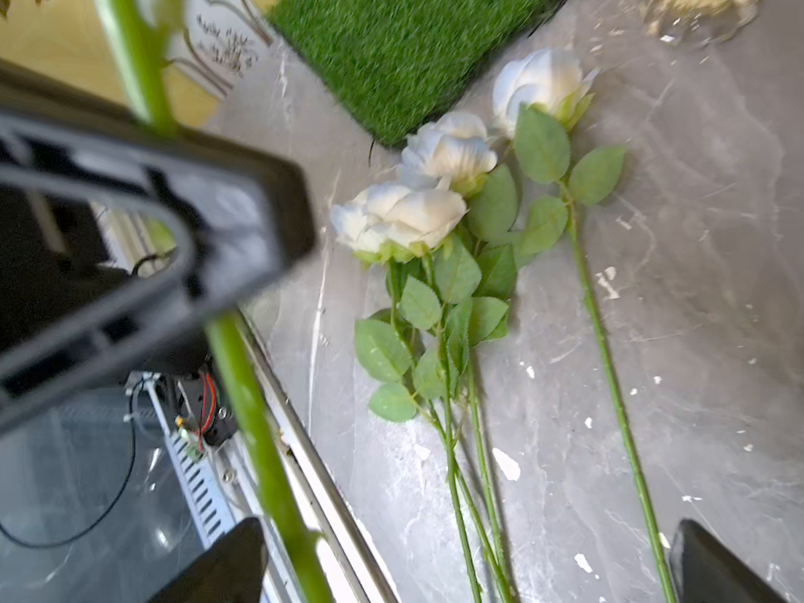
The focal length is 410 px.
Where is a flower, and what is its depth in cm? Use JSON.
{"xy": [446, 148], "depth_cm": 32.9}
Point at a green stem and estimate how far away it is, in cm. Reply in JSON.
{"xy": [572, 209], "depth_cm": 32.1}
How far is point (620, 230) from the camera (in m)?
0.325
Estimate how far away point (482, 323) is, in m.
0.325
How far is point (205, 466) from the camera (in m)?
0.397
